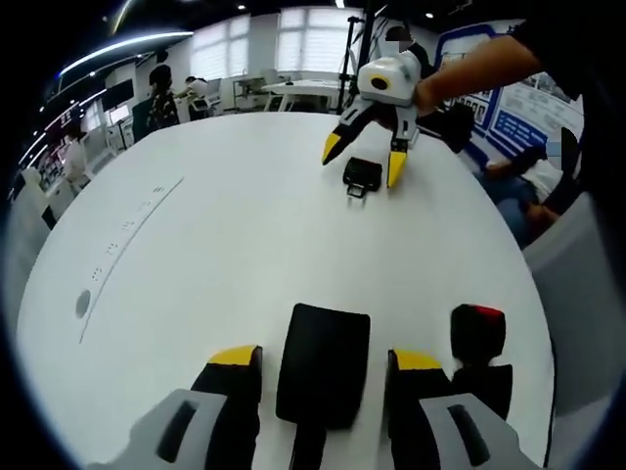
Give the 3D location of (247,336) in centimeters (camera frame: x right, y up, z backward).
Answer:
(-5.5, -6.2, -13.7)

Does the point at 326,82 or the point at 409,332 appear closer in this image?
the point at 409,332

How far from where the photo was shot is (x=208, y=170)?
0.935 ft

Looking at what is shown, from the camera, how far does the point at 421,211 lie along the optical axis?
24.7cm

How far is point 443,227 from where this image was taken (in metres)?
0.232

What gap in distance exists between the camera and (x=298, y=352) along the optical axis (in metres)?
0.107

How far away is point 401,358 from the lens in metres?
0.094

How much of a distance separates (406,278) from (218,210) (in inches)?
8.61

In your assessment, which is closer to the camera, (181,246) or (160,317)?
(160,317)

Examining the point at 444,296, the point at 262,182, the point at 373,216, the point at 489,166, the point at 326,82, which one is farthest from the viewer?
the point at 326,82

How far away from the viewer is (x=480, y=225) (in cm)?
24.6

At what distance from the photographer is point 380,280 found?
0.176 m

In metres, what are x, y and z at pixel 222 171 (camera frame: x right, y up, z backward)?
(-0.157, 0.125, -0.281)

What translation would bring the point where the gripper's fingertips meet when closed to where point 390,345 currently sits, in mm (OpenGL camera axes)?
(48, -12, -24)

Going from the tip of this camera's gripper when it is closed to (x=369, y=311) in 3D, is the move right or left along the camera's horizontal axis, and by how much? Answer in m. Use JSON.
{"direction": "right", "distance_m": 0.033}

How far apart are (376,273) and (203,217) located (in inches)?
7.81

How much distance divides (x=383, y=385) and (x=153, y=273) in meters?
0.231

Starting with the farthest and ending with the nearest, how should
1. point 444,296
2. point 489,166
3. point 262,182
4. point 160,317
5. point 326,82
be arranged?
point 326,82 → point 489,166 → point 262,182 → point 444,296 → point 160,317

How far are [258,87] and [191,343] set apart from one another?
4321mm

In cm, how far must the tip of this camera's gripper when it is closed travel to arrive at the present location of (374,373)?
4.4

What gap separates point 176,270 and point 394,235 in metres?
0.228

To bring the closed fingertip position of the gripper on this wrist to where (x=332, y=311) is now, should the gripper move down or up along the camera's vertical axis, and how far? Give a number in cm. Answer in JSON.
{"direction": "up", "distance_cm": 2.2}

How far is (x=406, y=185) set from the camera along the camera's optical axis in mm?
286

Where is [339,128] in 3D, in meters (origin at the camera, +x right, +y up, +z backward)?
(0.024, 0.175, -0.258)

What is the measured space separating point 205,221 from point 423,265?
23.9 cm

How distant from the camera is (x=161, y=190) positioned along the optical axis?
0.827 feet

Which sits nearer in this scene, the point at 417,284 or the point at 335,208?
the point at 417,284
